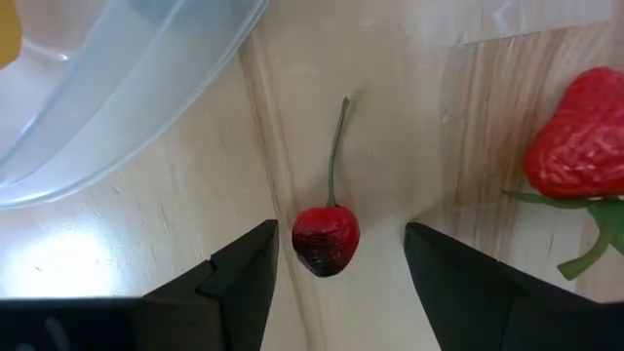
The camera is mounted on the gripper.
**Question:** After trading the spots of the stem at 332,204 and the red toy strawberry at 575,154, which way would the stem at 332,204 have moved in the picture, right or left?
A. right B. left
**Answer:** A

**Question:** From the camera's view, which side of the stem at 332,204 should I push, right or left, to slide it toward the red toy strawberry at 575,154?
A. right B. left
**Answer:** B

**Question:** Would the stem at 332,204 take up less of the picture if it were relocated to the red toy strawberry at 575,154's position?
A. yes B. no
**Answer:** B

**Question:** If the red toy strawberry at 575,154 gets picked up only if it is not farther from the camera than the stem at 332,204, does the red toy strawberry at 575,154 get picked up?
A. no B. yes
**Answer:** B

